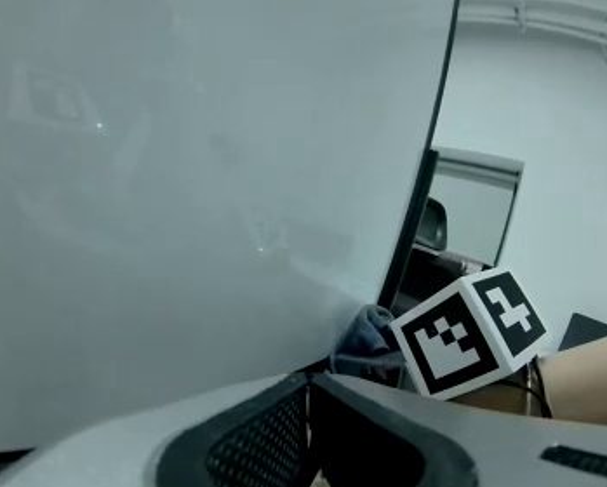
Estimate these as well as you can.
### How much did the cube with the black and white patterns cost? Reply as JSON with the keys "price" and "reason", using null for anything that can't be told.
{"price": null, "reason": "The photo doesn't show what the cube cost."}

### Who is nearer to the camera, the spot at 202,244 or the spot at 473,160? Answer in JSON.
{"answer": "spot at 202,244"}

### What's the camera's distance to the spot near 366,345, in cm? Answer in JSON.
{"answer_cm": 24.8}

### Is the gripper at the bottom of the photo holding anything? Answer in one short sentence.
No, the gripper doesn't appear to be holding anything.

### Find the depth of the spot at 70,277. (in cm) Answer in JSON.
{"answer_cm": 8.6}

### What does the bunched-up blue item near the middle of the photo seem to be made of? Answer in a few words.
Fabric, possibly denim

